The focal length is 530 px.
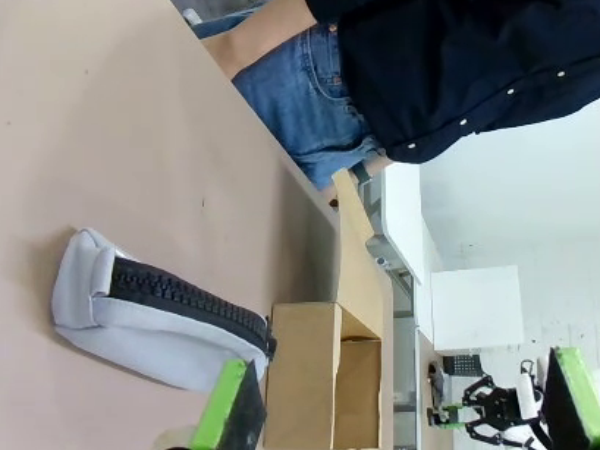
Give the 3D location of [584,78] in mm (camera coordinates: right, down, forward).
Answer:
(437, -227, 717)

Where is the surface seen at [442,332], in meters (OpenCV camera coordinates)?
(0.671, 0.518, 2.442)

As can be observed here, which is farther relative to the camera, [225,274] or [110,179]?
[225,274]

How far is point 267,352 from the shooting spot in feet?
1.46

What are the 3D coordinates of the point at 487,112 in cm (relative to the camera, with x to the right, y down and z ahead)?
(29.4, -17.9, 78.9)

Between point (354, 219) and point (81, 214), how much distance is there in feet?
1.48

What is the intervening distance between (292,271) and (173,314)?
40.5 cm

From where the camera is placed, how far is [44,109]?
1.138 ft

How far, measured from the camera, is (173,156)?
0.50 meters

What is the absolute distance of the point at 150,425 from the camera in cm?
42.0

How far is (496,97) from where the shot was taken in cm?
75.9

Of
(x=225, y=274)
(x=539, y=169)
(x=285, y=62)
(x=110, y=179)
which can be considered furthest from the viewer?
(x=539, y=169)

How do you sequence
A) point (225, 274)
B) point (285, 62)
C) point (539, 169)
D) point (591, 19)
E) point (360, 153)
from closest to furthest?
1. point (225, 274)
2. point (591, 19)
3. point (285, 62)
4. point (360, 153)
5. point (539, 169)

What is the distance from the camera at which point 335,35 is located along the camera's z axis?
2.574 feet

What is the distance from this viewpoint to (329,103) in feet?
2.74

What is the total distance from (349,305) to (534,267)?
311.5 centimetres

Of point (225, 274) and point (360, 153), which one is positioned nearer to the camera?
point (225, 274)

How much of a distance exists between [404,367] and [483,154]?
1139mm

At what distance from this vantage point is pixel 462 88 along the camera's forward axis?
0.75m

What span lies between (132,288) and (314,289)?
0.51 meters

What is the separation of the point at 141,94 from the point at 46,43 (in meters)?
0.12

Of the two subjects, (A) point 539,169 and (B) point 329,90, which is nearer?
(B) point 329,90

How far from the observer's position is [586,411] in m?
0.10
